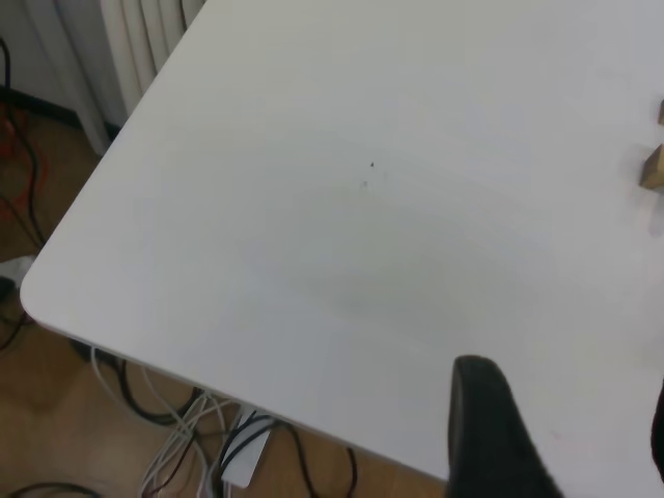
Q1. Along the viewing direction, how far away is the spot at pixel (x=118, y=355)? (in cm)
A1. roughly 49.9 centimetres

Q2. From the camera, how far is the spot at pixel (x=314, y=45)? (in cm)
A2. roughly 64.6 centimetres

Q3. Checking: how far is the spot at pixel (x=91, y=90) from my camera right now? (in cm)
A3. roughly 158.5 centimetres

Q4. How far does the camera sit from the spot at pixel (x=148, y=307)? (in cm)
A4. roughly 51.4 centimetres

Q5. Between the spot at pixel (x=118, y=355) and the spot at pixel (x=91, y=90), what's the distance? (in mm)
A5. roughly 1268 millimetres

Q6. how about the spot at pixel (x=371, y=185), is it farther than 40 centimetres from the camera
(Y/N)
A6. Y

